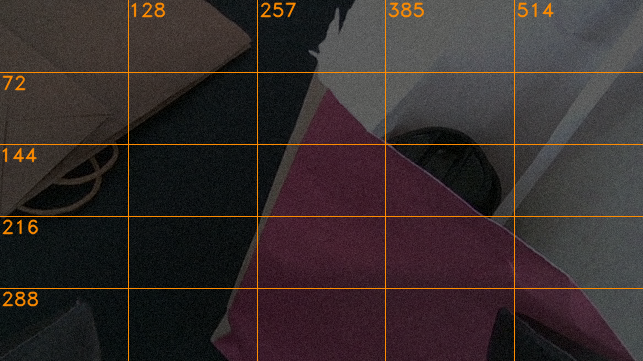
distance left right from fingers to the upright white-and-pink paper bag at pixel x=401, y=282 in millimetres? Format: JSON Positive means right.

{"right_mm": 29}

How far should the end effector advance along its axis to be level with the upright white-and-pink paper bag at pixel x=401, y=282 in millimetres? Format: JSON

{"estimate_mm": 24}

